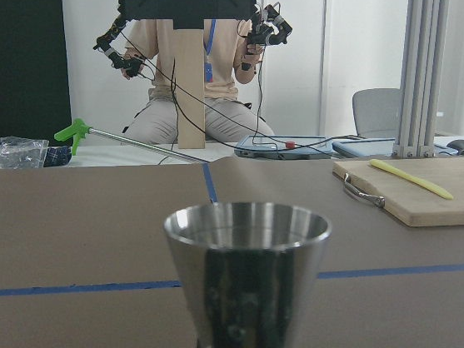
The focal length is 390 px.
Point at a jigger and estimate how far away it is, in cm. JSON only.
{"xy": [246, 256], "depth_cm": 17.8}
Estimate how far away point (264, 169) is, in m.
0.680
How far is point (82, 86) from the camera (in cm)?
248.5
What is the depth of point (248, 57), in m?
1.557
